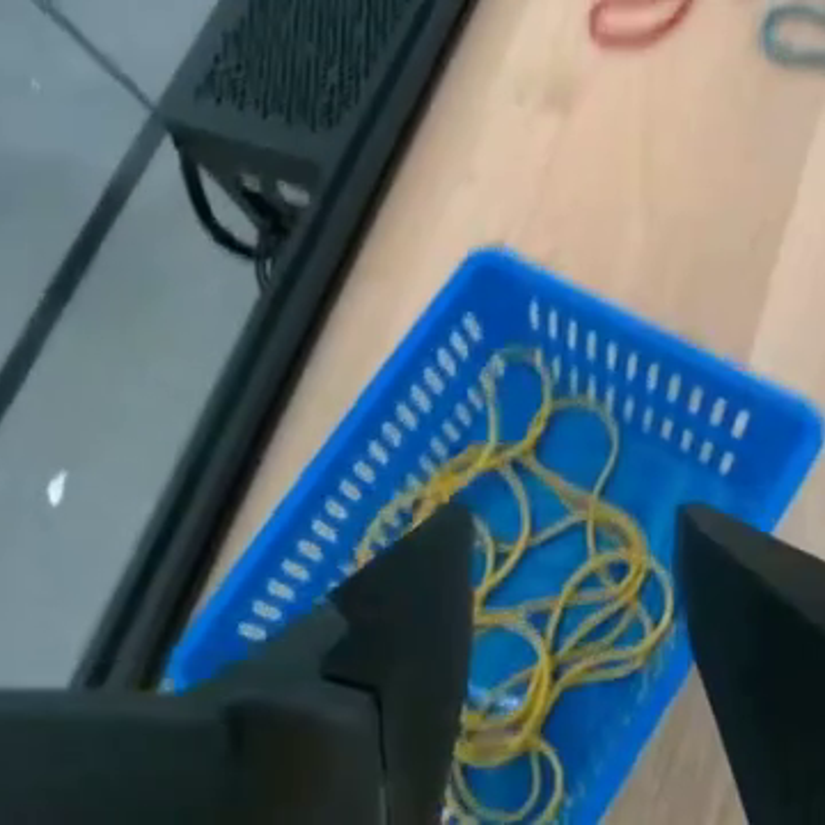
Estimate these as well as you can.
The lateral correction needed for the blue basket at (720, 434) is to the right.
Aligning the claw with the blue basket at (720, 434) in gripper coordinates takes 5.0 cm to the right and 2.2 cm down.
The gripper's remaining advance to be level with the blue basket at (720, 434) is 10.4 cm.
